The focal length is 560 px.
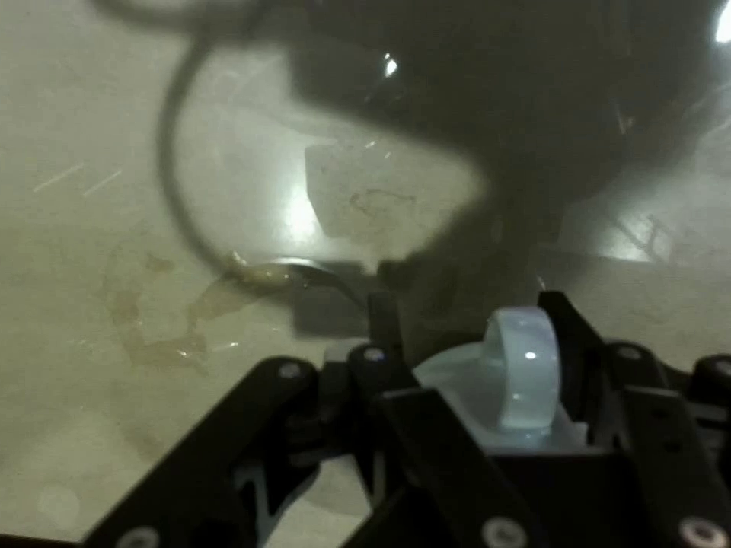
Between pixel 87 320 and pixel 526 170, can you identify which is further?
pixel 87 320

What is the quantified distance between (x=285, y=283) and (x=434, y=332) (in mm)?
55

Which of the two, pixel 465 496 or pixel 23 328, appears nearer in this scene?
pixel 465 496

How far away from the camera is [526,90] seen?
16.2cm

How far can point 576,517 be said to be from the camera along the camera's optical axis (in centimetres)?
8.2

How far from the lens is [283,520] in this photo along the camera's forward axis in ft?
0.782

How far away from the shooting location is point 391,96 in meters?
0.163

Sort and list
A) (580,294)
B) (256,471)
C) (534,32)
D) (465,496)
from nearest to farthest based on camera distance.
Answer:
1. (465,496)
2. (256,471)
3. (534,32)
4. (580,294)

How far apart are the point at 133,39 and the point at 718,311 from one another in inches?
8.06

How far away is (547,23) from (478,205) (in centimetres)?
5.5

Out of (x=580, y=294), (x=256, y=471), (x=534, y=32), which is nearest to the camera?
(x=256, y=471)

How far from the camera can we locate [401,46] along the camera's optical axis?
0.158 m

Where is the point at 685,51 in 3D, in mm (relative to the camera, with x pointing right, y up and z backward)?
(90, 62, -156)

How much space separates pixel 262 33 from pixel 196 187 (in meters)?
0.051

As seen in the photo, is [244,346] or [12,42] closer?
[12,42]

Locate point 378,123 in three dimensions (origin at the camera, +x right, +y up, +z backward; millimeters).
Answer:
(4, 45, -167)

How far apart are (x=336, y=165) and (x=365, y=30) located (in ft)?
0.128

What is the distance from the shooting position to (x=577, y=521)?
0.267 ft

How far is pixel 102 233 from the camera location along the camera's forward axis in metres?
0.184

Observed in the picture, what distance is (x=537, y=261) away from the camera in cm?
18.4

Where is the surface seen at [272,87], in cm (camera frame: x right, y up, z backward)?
(-2.7, 5.4, -16.3)

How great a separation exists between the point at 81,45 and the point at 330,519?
198 millimetres

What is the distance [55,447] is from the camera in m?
0.223
